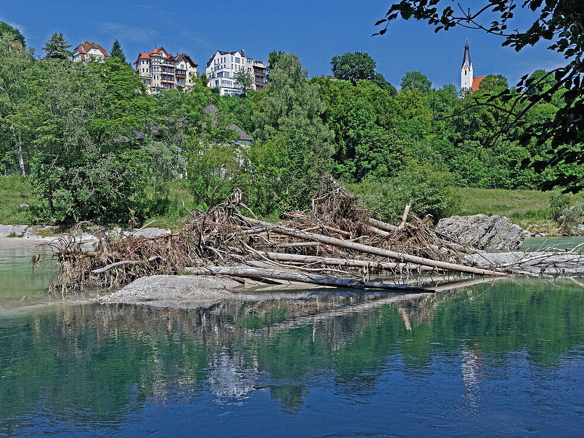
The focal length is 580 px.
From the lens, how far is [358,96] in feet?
215

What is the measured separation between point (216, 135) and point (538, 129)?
52149 millimetres

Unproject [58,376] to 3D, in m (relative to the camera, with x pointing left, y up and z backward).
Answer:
(3.42, -2.31, -8.41)

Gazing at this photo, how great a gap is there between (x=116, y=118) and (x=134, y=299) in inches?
1026

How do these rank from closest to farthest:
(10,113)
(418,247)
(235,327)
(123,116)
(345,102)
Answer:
(235,327), (418,247), (123,116), (10,113), (345,102)

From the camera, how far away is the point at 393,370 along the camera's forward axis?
8777 mm

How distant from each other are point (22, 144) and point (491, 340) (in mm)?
53330

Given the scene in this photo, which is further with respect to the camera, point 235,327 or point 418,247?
point 418,247

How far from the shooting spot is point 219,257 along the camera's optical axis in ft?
58.0

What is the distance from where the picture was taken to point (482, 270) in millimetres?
18964

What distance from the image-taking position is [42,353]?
962 centimetres

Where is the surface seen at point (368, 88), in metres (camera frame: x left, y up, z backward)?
(-9.23, 15.82, -70.21)

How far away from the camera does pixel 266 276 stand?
667 inches

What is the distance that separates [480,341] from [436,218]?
87.9ft

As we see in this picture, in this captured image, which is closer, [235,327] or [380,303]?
[235,327]

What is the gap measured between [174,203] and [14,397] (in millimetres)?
32905

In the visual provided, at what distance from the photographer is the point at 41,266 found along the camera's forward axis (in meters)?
22.1

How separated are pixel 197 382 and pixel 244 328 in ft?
11.1

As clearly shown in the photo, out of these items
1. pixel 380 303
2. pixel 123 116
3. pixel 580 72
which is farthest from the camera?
pixel 123 116

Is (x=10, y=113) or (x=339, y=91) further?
(x=339, y=91)

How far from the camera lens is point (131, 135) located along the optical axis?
38.1 m

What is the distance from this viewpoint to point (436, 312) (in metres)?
13.1

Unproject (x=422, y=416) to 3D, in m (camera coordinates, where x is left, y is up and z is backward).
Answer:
(-1.57, -2.38, -7.02)
